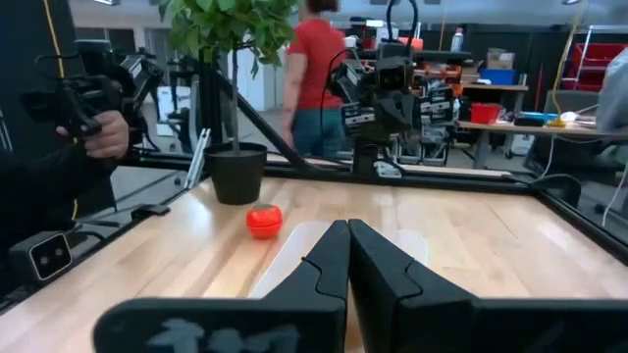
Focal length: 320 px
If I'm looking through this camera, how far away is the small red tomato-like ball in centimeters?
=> 46.4 cm.
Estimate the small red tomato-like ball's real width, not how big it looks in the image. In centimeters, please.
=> 5.2 cm.
